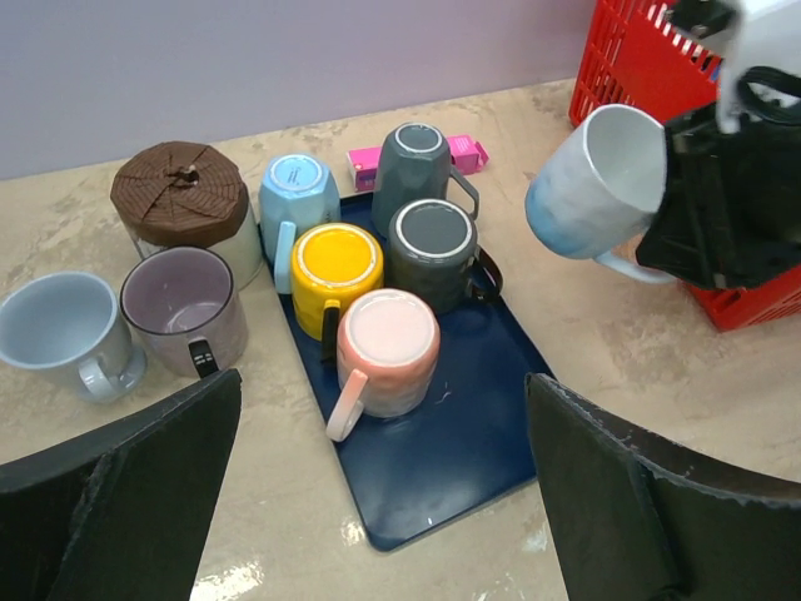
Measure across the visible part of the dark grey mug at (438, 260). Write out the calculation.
Real size: about 11.4 cm
Edges: (424, 199), (451, 310)
Size in the image = sqrt((451 - 424)^2 + (310 - 199)^2) = 114 px
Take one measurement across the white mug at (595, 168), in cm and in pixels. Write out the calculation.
Real size: about 11.3 cm
Edges: (592, 113), (601, 263)
Size in the image = sqrt((601 - 592)^2 + (263 - 113)^2) = 150 px
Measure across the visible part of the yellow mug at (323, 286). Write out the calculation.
Real size: about 10.9 cm
Edges: (299, 324), (362, 229)
Size in the image = sqrt((362 - 299)^2 + (324 - 229)^2) = 114 px
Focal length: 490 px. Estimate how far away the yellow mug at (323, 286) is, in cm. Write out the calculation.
Depth = focal length * real size / size in the image = 490 * 10.9 / 114 = 46.9 cm
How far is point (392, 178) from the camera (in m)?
0.488
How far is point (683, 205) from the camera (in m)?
0.285
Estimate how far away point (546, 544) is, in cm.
39.5
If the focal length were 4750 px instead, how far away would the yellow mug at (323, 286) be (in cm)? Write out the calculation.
Depth = focal length * real size / size in the image = 4750 * 10.9 / 114 = 454.2 cm
